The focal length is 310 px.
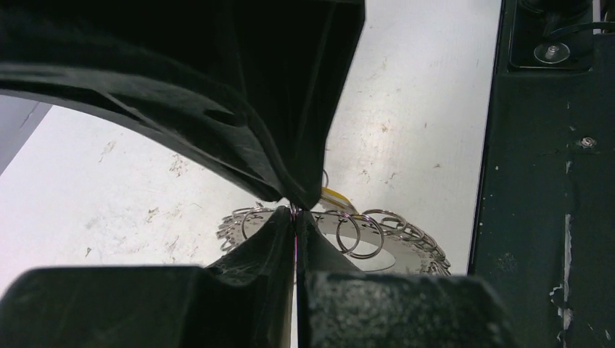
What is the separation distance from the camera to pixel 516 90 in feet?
1.04

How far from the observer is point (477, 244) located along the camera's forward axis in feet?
0.87

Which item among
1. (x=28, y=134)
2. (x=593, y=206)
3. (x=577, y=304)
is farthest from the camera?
(x=28, y=134)

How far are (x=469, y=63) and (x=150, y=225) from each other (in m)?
0.42

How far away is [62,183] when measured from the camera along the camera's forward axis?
0.47 metres

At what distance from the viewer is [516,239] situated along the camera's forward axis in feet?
0.85

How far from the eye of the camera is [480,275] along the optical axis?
255 mm

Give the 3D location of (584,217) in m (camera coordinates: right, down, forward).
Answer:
(0.225, 0.032, 0.250)

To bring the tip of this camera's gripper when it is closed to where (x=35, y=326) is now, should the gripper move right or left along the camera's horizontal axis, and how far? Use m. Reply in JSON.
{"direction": "left", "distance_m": 0.021}

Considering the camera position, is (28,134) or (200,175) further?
(28,134)

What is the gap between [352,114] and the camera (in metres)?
0.37

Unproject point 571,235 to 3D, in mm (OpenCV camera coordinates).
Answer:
(212, 46, 247)

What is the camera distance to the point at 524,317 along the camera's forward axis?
9.18 inches

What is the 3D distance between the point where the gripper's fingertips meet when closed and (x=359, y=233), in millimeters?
37

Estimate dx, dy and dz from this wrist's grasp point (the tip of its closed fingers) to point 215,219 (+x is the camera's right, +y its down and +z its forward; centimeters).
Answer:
(-9.7, 3.0, 20.6)

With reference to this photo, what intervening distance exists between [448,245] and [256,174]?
22.9 centimetres

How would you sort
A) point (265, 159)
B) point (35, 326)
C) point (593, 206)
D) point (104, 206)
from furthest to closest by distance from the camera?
point (104, 206) > point (593, 206) > point (265, 159) > point (35, 326)

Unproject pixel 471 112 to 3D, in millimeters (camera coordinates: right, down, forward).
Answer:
(172, -68, 322)

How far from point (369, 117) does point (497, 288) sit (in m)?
0.21

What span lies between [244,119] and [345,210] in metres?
0.10

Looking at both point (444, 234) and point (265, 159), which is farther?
point (444, 234)

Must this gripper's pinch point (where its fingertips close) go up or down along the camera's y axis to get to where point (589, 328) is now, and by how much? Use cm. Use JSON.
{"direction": "down", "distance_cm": 8.9}

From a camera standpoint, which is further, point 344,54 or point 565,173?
point 565,173

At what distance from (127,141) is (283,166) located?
45.8 centimetres

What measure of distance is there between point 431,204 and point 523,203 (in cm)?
7.5

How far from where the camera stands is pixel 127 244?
0.38 meters

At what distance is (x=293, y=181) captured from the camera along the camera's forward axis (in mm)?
101
